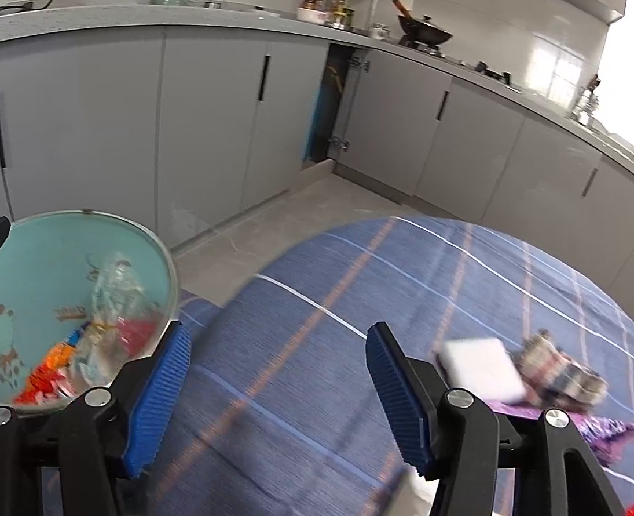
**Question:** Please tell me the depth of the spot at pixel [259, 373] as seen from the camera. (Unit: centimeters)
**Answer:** Maybe 20.4 cm.

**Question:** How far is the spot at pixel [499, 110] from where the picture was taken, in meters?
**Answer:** I'd say 1.422 m.

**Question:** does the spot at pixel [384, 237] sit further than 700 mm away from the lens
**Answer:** No.

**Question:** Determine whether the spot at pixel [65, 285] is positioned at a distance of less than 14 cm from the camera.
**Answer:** No.

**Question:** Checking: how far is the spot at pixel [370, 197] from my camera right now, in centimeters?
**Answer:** The depth is 188.3 cm.

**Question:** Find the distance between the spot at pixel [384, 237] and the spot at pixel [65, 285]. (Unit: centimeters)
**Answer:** My estimate is 35.5 cm.

